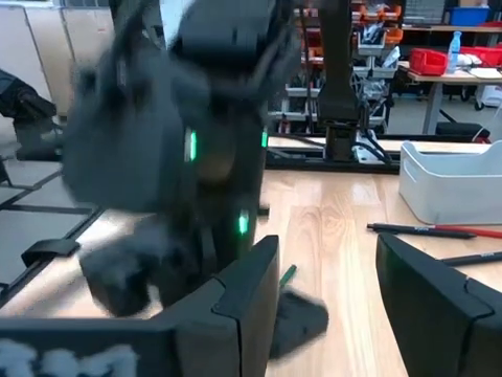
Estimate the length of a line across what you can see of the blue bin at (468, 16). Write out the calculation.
Physical size ≈ 39.6 cm
Edges: (451, 16), (487, 16)
Size in pixels = 487 − 451 = 36 px
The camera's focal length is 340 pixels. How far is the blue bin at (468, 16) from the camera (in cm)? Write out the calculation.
Depth = focal length × physical size ÷ size in pixels = 340 × 39.6 ÷ 36 = 374.0 cm
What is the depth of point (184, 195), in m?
0.151
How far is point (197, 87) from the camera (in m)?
0.162
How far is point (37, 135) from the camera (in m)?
0.641
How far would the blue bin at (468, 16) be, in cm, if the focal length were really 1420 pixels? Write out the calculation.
Depth = focal length × physical size ÷ size in pixels = 1420 × 39.6 ÷ 36 = 1562.0 cm
